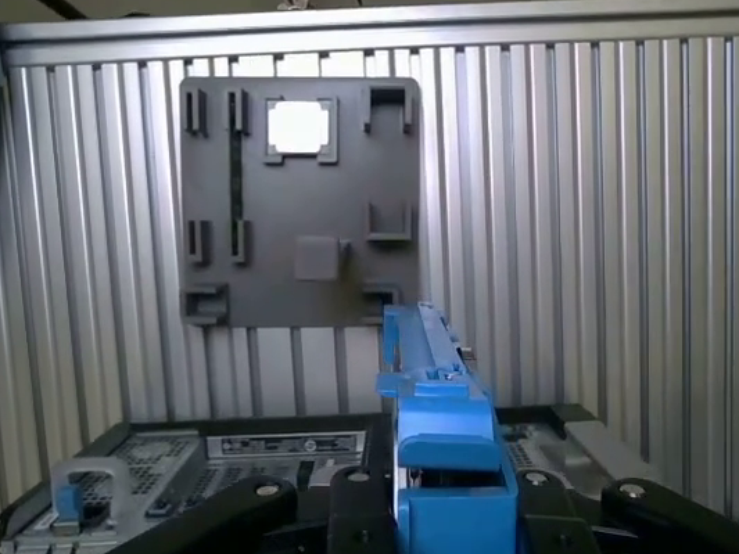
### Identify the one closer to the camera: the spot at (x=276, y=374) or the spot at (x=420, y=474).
spot at (x=420, y=474)

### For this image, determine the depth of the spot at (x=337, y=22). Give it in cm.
47.8

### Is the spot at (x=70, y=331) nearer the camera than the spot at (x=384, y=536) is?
no

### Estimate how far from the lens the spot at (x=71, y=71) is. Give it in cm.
48.1

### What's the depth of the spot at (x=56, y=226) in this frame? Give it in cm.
48.6

